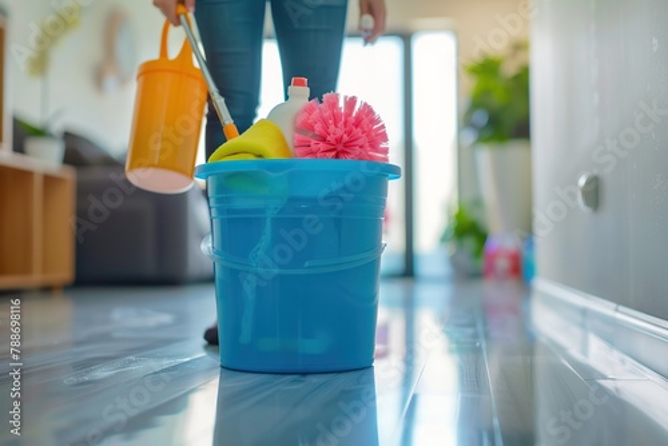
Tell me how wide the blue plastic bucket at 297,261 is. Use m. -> To fit around the blue plastic bucket at 297,261, the fingers should spread 0.291 metres.
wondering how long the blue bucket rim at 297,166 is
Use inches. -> The maximum extent of the blue bucket rim at 297,166 is roughly 10.8 inches.
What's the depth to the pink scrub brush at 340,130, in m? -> Measured from the camera, the pink scrub brush at 340,130 is 1.619 metres away.
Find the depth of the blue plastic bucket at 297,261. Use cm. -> The camera sees the blue plastic bucket at 297,261 at a depth of 162.7 centimetres.
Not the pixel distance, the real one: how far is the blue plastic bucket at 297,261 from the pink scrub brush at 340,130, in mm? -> The direct distance between the blue plastic bucket at 297,261 and the pink scrub brush at 340,130 works out to 187 millimetres.
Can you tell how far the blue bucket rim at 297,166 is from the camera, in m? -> The blue bucket rim at 297,166 sits 1.603 metres from the camera.
